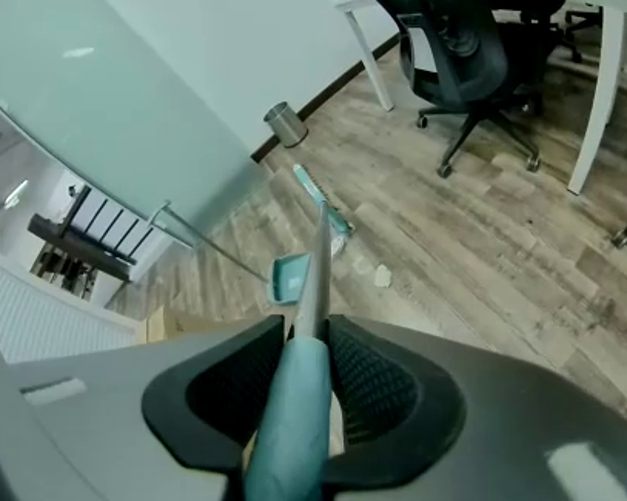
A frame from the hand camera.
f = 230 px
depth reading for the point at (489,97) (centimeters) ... 52
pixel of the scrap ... (384,275)
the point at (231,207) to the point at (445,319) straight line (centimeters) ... 157
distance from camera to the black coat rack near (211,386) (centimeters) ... not in view
